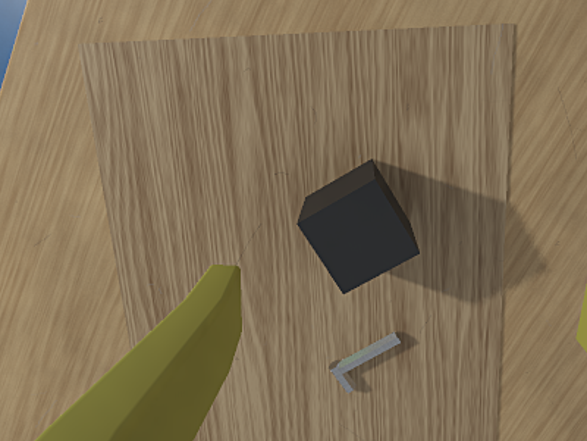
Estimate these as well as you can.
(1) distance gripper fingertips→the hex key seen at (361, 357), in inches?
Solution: 7.9 in
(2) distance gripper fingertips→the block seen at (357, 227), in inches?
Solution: 4.7 in
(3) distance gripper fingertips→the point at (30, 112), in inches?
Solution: 10.5 in
